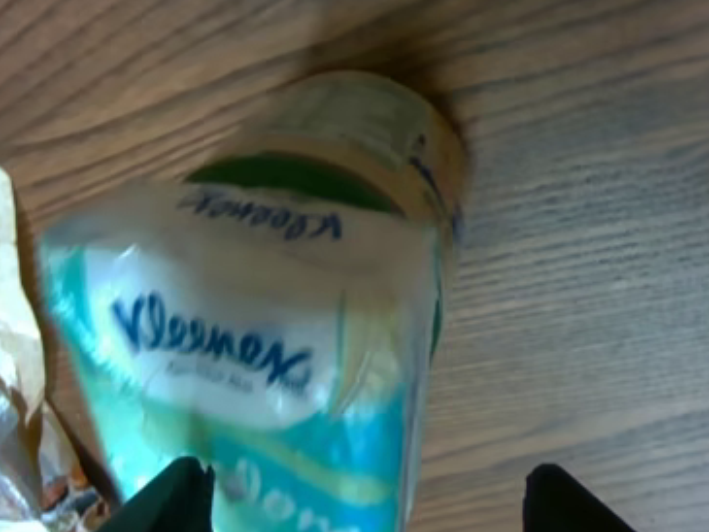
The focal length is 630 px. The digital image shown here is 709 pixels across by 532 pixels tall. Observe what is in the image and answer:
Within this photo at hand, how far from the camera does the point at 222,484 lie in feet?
0.33

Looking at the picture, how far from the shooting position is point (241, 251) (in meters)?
0.08

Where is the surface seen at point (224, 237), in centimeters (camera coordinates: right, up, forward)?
(-1.7, 0.4, 8.4)

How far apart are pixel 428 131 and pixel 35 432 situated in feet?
0.78

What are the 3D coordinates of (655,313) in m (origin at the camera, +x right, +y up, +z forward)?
(0.093, -0.015, 0.190)

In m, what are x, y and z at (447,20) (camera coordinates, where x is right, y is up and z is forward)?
(0.024, 0.063, 0.160)

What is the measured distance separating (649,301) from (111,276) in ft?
0.53

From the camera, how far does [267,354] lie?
3.14 inches

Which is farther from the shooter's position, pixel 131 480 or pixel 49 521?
pixel 49 521

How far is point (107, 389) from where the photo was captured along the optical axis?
95mm

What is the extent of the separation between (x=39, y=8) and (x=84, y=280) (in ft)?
0.46

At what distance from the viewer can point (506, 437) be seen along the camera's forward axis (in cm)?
23.6

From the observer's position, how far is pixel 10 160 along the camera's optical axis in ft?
0.73

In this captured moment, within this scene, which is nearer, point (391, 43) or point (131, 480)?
point (131, 480)

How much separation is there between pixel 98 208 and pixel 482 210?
0.400 ft

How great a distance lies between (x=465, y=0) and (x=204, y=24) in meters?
0.07

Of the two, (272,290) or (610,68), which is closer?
(272,290)

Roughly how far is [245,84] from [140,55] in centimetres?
3.3

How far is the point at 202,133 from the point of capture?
197mm

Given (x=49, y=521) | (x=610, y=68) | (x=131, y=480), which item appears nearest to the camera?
(x=131, y=480)

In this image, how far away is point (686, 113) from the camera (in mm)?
157

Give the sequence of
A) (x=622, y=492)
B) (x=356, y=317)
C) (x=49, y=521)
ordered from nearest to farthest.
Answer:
(x=356, y=317)
(x=622, y=492)
(x=49, y=521)

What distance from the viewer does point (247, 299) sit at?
0.08 metres
